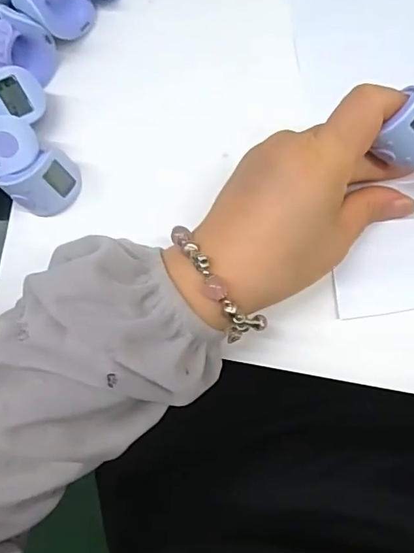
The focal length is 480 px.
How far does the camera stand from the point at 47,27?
0.960 ft

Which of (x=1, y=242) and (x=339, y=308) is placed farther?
(x=1, y=242)

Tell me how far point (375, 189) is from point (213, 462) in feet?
0.72

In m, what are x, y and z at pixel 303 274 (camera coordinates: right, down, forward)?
(0.046, -0.001, 0.226)

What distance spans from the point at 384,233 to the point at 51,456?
204 mm

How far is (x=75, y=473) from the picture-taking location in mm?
242

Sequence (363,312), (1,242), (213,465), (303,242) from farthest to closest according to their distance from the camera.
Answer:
(213,465), (1,242), (363,312), (303,242)

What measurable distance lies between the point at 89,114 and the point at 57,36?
0.04 meters

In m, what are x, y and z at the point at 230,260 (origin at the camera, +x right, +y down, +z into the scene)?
(0.011, -0.007, 0.220)

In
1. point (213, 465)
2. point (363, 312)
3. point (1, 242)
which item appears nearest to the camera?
point (363, 312)

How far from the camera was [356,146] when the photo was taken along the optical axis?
0.21 m

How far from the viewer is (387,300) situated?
256 mm

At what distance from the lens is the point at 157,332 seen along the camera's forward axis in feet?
0.70

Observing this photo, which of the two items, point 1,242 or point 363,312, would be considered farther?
point 1,242

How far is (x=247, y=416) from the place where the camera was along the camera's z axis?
38.8 centimetres

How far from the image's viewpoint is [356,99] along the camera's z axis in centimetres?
20.9

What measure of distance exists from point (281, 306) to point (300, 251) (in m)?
0.06

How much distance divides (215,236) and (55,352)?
0.09m

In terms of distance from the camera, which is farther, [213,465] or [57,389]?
[213,465]

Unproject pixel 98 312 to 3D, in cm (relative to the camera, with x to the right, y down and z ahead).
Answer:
(-4.7, 1.6, 21.6)

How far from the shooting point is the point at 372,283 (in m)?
0.26

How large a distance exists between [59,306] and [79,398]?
4.2 centimetres

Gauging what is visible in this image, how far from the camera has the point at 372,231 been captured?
26.5cm
